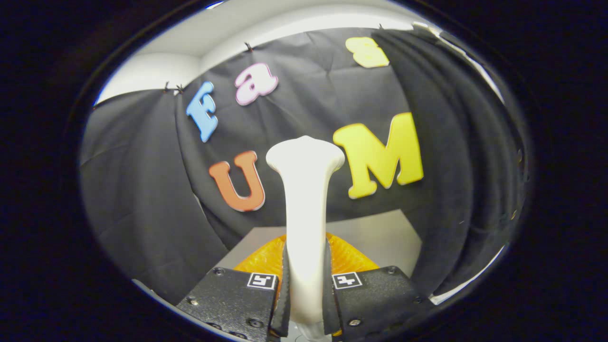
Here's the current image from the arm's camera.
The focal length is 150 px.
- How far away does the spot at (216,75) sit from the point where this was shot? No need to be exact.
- Around 21 in.
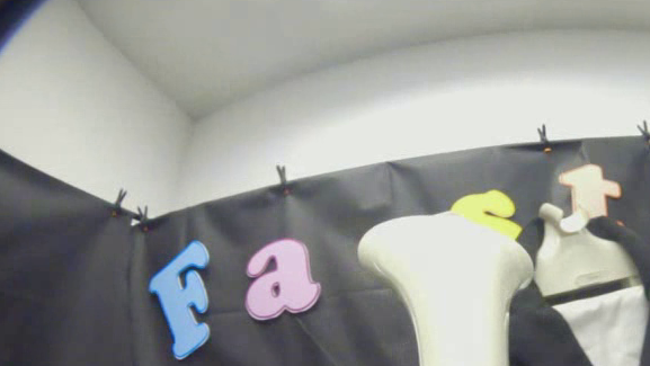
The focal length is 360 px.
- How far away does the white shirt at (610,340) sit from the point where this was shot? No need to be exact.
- Around 10 in.
